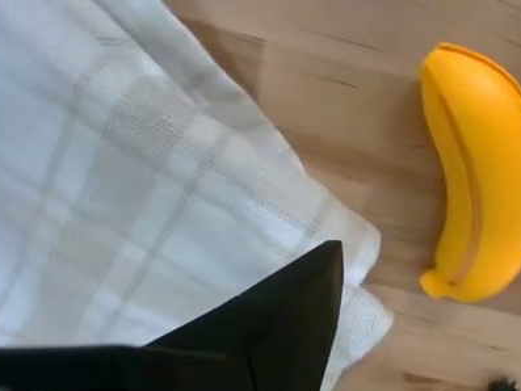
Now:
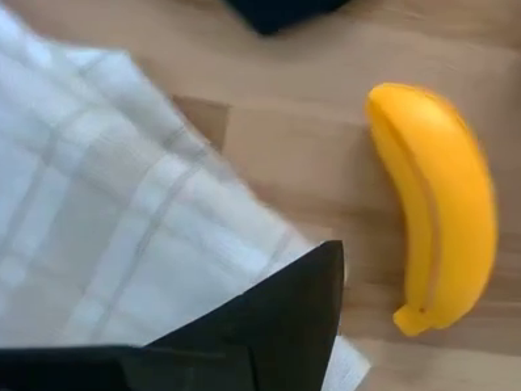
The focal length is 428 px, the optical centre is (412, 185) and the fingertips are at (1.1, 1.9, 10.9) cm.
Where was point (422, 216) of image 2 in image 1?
[463, 187]
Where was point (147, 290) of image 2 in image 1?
[186, 243]
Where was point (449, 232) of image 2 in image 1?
[489, 216]
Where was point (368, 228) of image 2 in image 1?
[404, 188]
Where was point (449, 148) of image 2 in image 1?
[500, 127]
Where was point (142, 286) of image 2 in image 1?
[181, 239]
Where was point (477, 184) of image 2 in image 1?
out of view
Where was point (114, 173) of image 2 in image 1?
[145, 136]
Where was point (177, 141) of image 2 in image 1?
[208, 82]
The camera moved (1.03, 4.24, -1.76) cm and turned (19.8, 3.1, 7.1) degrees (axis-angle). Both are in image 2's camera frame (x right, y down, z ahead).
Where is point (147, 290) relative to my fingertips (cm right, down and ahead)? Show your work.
In image 1: (186, 243)
Lens distortion: small
With the camera's turn undone = (186, 243) rotated by (-19.8, -3.1, -7.1) degrees = (143, 449)
Parallax in y = 449 − 290 = 159 px
Pixels from centre = 449 − 185 = 264 px
Depth = (focal length × move down − pixels from centre × move ahead) ÷ parallax = (428 × 4.24 − 264 × (-1.76)) ÷ 159 = (1814.72 − (-464.64)) ÷ 159 = 2279.36 ÷ 159 = 14.3 cm
Right of the camera ≈ -9.0 cm
Down from the camera ≈ 3.6 cm
From the fingertips = (right, down, depth) − fingertips = (-9.0, 3.6, 14.3) − (1.1, 1.9, 10.9) = (-10.1, 1.7, 3.4) cm
If I closed now, would that point be between the fingertips? no
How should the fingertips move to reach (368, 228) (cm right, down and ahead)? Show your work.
In image 1: (404, 188)
Lens distortion: small
With the camera's turn undone = (404, 188) rotated by (-19.8, -3.1, -7.1) degrees = (389, 345)
Parallax in y = 345 − 228 = 117 px
Pixels from centre = 345 − 185 = 160 px
Depth = (focal length × move down − pixels from centre × move ahead) ÷ parallax = (428 × 4.24 − 160 × (-1.76)) ÷ 117 = (1814.72 − (-281.6)) ÷ 117 = 2096.32 ÷ 117 = 17.9 cm
Right of the camera = (x − centre x) × depth ÷ focal length = (368 − 412) × 17.9 ÷ 428 = -1.8 cm
Down from the camera = (y − centre y) × depth ÷ focal length = (228 − 185) × 17.9 ÷ 428 = 1.8 cm
From the fingertips = (right, down, depth) − fingertips = (-1.8, 1.8, 17.9) − (1.1, 1.9, 10.9) = (-2.9, -0.1, 7.0) cm
If I closed now, would that point be between the fingertips? no
